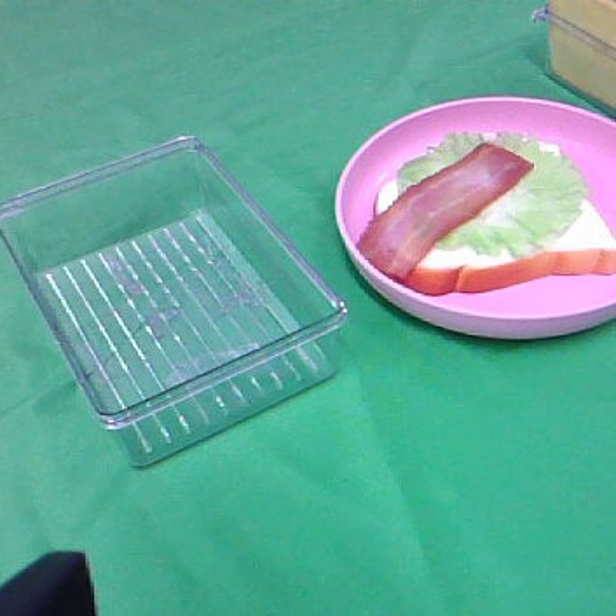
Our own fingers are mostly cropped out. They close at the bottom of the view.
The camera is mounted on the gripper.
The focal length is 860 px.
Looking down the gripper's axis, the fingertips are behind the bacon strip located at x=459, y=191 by 42.7 centimetres.
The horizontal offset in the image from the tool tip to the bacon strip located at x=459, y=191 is 6.6 centimetres right.
